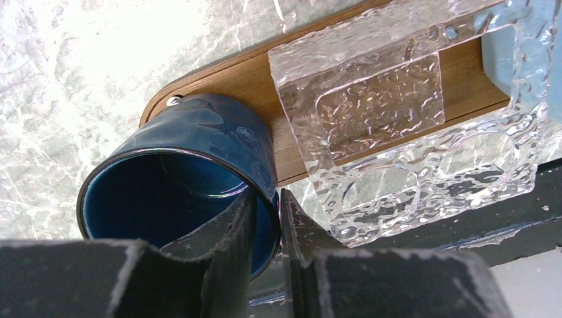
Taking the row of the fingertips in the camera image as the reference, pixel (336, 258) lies below it.
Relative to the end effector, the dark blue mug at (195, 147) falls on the left.
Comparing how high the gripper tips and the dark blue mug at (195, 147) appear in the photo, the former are lower.
